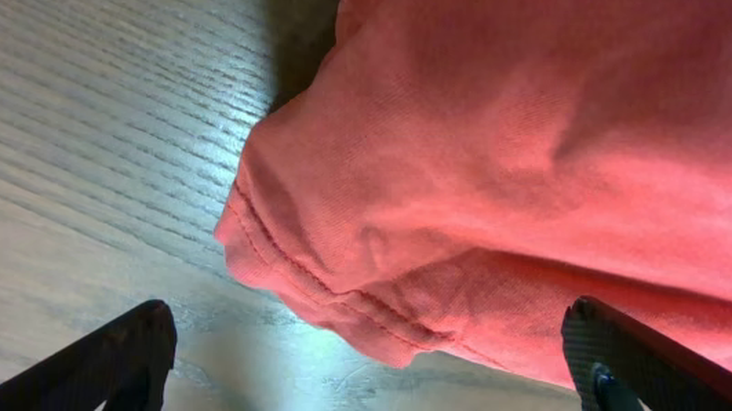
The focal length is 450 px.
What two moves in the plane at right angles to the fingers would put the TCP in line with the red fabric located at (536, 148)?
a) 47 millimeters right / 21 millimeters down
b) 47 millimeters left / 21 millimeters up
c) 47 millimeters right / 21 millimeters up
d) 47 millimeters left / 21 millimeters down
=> c)
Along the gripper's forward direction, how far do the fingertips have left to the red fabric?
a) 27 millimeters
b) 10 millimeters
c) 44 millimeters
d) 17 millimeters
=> c)
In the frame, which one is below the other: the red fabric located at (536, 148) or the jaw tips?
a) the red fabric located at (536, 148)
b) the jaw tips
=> b)
